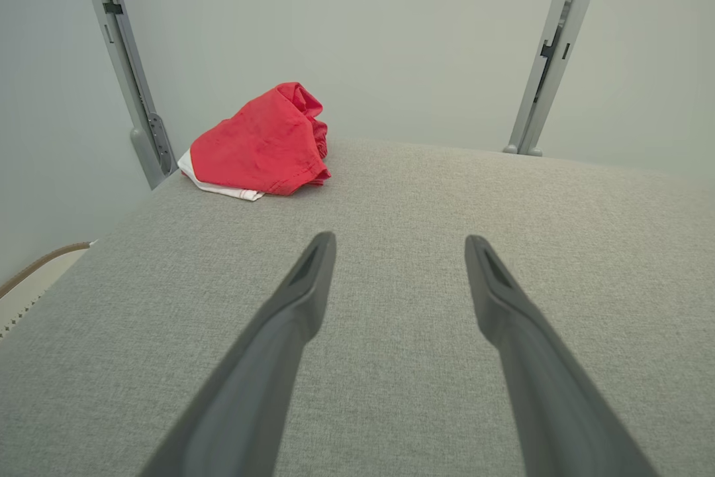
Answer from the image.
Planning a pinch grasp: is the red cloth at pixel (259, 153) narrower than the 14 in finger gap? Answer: Yes
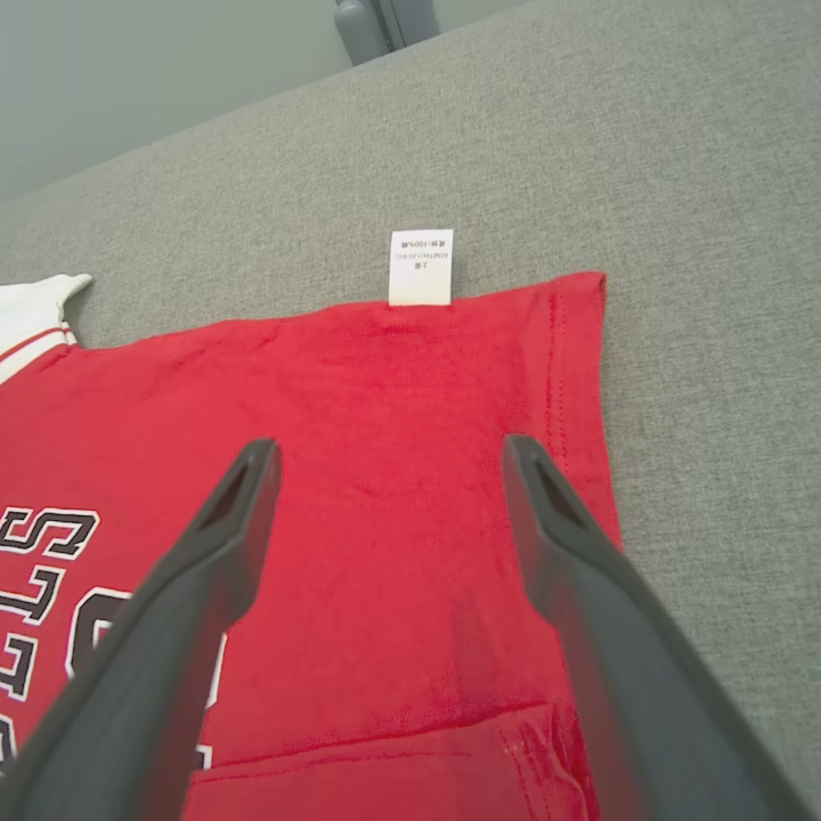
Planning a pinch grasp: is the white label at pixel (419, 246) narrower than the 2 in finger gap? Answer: Yes
